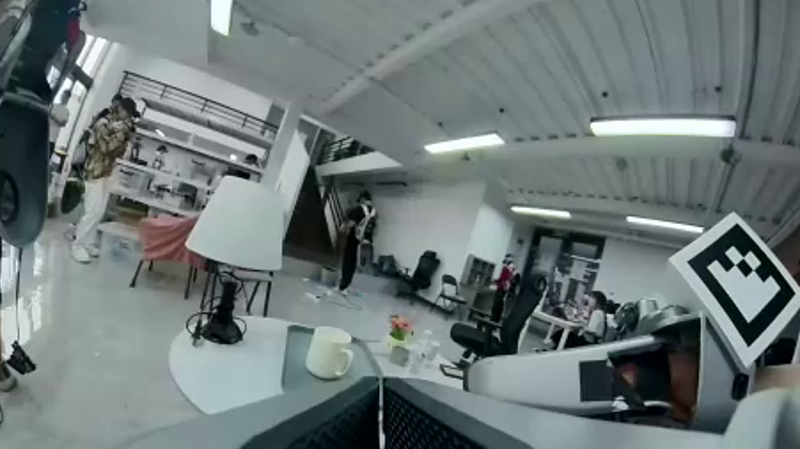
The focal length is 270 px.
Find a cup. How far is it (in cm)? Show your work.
Location: (330, 354)
Endpoints: (307, 353), (352, 353)
Apparent span = 352 − 307 = 45 px
True span ≈ 9.3 cm
Distance = focal length × true span ÷ apparent span = 270 × 9.3 ÷ 45 = 55.8 cm
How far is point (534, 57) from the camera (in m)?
1.792
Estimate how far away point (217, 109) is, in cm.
377.5
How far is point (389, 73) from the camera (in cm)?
259.7
